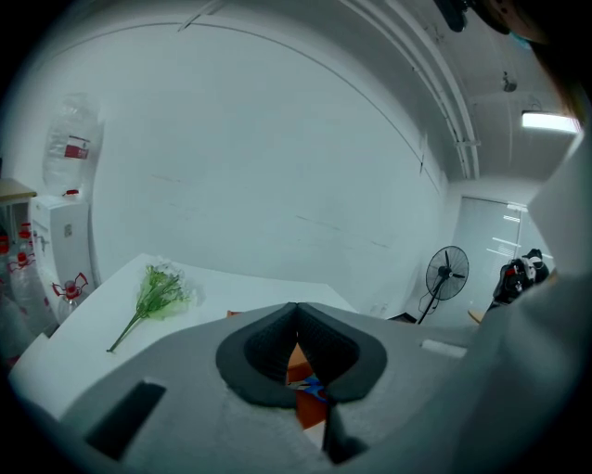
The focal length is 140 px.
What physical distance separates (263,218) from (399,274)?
1.721 meters

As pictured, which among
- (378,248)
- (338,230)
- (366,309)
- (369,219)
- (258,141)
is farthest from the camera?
(366,309)

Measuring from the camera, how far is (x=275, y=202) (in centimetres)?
72.3

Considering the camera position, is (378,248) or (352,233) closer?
(352,233)

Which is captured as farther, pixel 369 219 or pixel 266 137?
pixel 369 219

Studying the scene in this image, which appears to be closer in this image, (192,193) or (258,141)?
(192,193)

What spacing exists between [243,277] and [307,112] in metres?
0.940

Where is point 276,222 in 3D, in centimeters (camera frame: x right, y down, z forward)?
(-10.8, -8.1, 74.9)

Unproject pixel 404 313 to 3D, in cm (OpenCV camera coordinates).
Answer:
(201.6, 144.7, 203.9)

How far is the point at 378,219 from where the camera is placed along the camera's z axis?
106.1cm

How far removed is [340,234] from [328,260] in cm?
19.8

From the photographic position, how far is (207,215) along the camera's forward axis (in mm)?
609

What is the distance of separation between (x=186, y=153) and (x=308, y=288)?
87.1 cm

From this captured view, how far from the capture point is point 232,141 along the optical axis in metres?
0.564

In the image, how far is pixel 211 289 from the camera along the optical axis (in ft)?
1.305

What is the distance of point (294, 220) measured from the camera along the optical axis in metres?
0.788

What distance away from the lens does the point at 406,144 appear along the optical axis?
3.391 feet

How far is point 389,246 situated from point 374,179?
674 mm

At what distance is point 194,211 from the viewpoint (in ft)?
1.902

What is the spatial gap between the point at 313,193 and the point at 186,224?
692 mm

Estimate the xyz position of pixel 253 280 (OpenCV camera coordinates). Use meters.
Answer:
(-0.175, 0.181, 0.554)

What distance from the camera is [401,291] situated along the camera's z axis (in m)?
1.652

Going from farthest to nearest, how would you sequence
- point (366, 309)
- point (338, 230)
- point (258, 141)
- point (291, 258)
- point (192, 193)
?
point (366, 309) > point (338, 230) > point (291, 258) > point (258, 141) > point (192, 193)
